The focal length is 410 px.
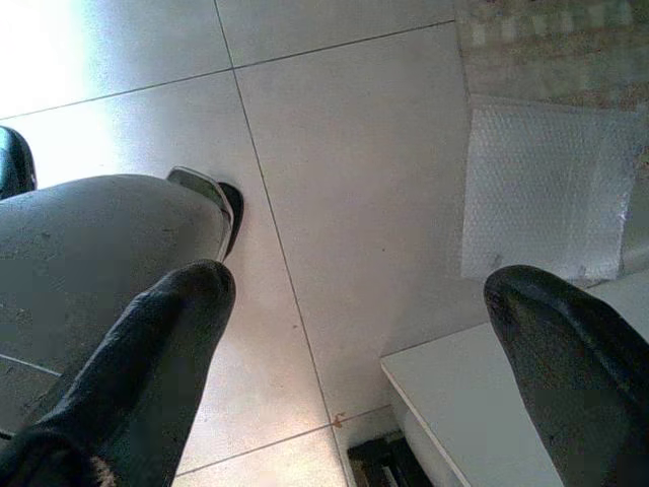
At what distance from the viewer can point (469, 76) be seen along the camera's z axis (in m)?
0.590

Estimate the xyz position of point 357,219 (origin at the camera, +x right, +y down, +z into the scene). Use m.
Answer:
(0.048, -0.028, 0.612)

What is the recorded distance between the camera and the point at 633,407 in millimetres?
62

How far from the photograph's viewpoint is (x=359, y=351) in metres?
0.656

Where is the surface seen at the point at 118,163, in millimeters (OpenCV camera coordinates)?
(-278, -100, 548)

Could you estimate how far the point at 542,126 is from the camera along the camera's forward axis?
1.998ft

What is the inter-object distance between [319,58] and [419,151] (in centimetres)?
19.3

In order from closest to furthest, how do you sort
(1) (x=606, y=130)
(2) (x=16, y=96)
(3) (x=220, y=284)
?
(3) (x=220, y=284)
(2) (x=16, y=96)
(1) (x=606, y=130)

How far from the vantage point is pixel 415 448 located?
23.39 inches

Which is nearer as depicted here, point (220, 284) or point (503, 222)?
point (220, 284)

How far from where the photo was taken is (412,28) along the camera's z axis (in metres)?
0.574

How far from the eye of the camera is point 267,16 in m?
0.547

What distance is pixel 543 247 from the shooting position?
0.639 meters

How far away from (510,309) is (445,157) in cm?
54.9

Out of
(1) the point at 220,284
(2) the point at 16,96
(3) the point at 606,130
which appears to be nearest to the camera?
(1) the point at 220,284

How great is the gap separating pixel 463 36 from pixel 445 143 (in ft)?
0.497

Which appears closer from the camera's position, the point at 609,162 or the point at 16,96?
the point at 16,96

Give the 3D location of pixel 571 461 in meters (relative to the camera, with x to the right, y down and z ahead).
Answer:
(0.045, 0.041, 0.075)

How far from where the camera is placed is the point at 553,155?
0.617 meters

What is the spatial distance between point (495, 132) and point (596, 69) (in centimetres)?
18.2

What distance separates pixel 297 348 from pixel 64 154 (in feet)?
1.397

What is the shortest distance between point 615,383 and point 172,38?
23.75 inches
